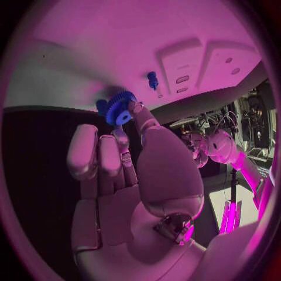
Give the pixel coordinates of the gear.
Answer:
(121,107)

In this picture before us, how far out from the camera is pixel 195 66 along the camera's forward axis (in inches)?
3.04

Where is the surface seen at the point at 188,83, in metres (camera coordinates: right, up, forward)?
(0.096, 0.087, 0.119)

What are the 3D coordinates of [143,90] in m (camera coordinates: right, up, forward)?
(0.010, 0.077, 0.144)

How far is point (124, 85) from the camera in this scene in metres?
0.116

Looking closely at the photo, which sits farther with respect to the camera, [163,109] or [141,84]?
[163,109]

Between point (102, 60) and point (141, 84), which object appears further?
point (141, 84)

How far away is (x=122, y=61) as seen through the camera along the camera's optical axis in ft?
0.236

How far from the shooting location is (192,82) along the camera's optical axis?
11.7 cm

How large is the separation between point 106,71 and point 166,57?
72 millimetres

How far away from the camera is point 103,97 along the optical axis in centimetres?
12.9

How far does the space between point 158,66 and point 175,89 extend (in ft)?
0.233

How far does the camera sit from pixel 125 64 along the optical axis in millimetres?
77

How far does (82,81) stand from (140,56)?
7.7 cm

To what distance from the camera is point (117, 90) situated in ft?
0.406

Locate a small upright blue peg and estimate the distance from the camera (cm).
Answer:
(152,79), 10.0 cm

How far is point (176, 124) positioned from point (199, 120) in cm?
47.1

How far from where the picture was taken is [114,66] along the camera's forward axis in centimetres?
7.5

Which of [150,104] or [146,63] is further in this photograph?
[150,104]

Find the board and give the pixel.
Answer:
(117, 41)
